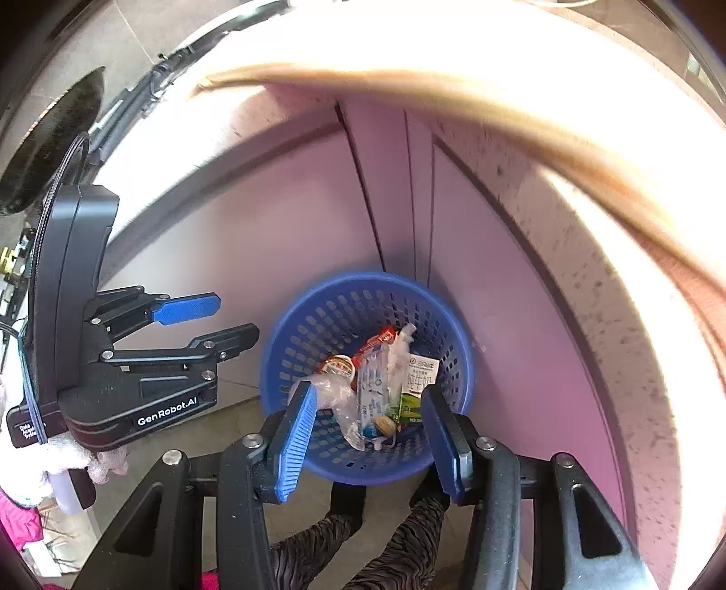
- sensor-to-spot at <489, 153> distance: 8.3 centimetres.
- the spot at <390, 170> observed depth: 25.0 centimetres.
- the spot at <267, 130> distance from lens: 15.2 centimetres.
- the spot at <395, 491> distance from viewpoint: 70.9 centimetres.
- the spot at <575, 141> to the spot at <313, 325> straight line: 37.5 centimetres.
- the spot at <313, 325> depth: 39.3 centimetres.
